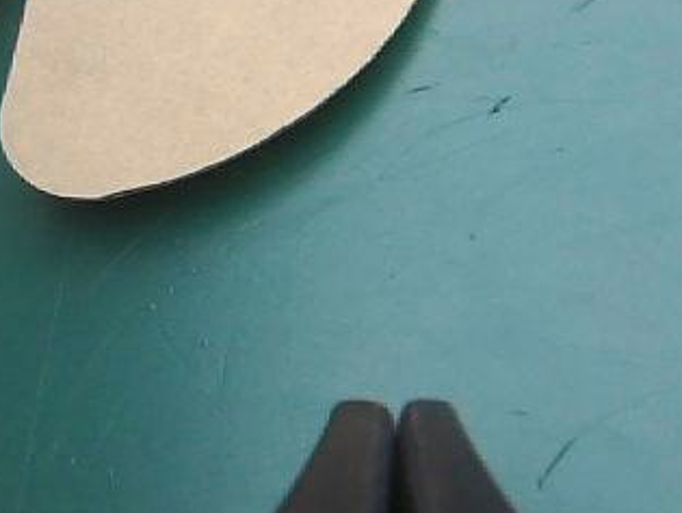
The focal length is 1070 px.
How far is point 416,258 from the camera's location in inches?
8.42

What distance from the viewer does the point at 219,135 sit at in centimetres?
22.0

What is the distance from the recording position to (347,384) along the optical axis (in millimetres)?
203

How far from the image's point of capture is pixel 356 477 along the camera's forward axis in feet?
0.33

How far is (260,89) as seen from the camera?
223mm

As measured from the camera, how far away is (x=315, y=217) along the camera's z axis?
22.0 centimetres

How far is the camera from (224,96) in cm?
22.3
